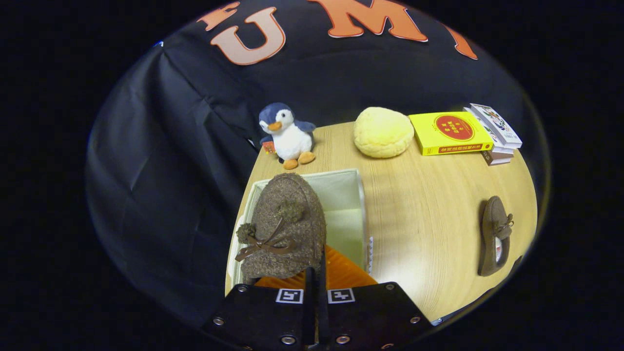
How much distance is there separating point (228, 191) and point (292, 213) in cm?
91.1

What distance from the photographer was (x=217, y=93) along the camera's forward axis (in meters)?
0.574

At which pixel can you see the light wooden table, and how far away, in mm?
[424,214], 303 mm

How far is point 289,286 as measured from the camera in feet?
0.247

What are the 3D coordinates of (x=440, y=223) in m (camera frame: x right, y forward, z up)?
(0.283, 0.274, -0.108)

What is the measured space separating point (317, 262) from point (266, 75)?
724 mm

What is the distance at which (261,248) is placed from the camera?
111 mm

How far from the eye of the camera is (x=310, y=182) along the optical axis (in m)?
0.273

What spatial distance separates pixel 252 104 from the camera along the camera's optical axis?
0.662 m

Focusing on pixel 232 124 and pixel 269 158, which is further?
pixel 232 124

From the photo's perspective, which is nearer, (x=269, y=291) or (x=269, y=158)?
(x=269, y=291)

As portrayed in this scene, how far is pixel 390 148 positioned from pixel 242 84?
70.0 centimetres

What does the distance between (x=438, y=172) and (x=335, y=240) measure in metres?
0.337

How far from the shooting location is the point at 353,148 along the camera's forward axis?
1.596 feet

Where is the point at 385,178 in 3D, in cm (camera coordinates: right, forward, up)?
(17.9, 39.3, 0.9)

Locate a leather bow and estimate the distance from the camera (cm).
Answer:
[261, 245], 11.2 cm

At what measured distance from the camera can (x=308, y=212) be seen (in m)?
0.128

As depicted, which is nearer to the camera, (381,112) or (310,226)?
(310,226)

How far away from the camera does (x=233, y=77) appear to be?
0.502m

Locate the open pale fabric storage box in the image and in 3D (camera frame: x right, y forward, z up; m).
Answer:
(348, 195), at (0.060, 0.295, -0.029)
